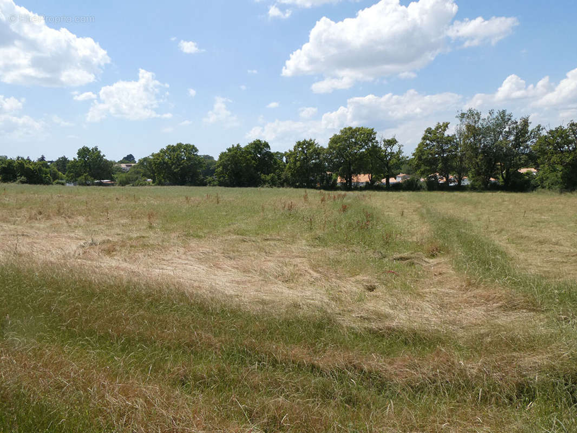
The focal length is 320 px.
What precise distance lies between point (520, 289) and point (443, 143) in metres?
54.0

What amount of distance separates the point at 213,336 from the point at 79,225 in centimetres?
1309

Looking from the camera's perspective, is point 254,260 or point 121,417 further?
point 254,260

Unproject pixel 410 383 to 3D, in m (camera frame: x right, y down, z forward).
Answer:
(1.40, 1.92, 3.64)

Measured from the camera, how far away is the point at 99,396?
3.10 metres

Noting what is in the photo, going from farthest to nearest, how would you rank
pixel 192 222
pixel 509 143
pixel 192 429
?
pixel 509 143 → pixel 192 222 → pixel 192 429

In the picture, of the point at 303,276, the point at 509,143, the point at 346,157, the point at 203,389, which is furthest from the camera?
the point at 346,157

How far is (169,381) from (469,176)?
6128 cm

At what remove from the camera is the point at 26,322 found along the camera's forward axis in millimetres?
4418

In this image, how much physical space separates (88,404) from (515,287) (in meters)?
7.19

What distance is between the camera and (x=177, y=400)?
3125 mm

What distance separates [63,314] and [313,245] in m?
7.63

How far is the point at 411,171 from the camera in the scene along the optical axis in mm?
65375

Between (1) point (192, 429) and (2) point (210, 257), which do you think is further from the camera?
(2) point (210, 257)

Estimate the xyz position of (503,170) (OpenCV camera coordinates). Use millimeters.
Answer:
(34501, -7334, 50875)

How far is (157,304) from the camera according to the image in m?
5.30

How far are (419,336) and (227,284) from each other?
3911mm

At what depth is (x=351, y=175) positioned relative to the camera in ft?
196

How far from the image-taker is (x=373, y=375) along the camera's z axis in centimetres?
376

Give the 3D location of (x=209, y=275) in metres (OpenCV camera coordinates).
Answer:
(-1.86, 1.39, 7.50)

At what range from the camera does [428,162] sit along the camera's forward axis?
180ft

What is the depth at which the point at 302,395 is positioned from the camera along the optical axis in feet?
11.0

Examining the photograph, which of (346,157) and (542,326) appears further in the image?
(346,157)
